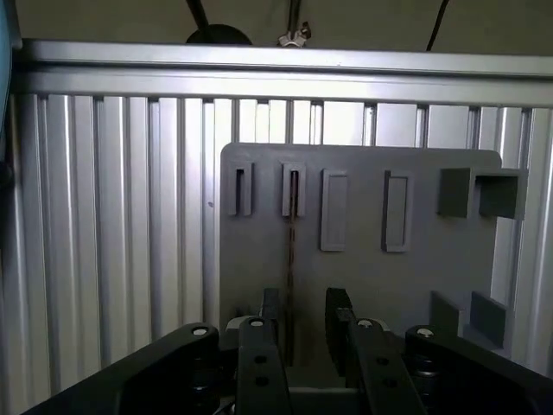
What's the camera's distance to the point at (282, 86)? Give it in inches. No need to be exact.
about 10 inches
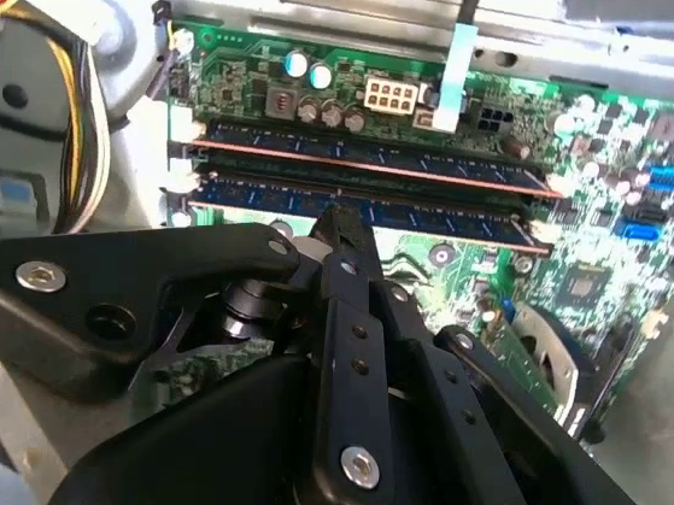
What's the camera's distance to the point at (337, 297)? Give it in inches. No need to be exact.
about 4 inches
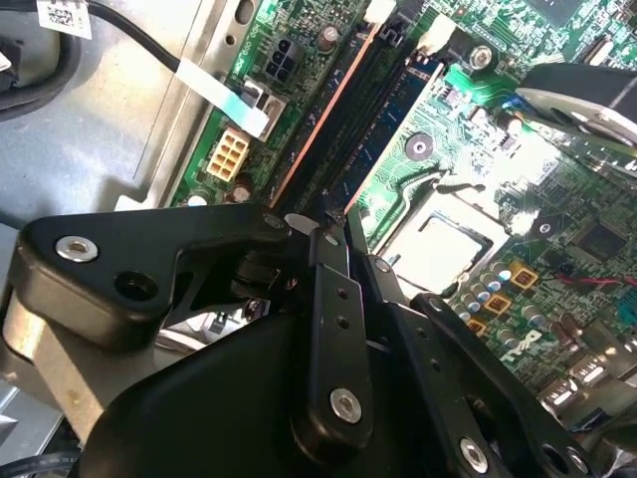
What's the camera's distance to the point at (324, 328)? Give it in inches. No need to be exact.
about 3 inches
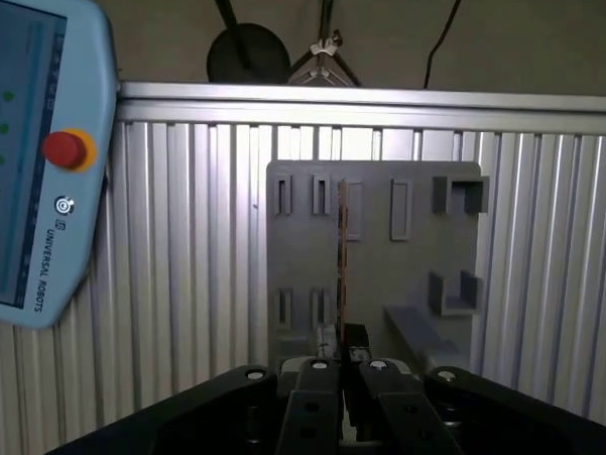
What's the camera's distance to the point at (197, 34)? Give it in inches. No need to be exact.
about 44 inches
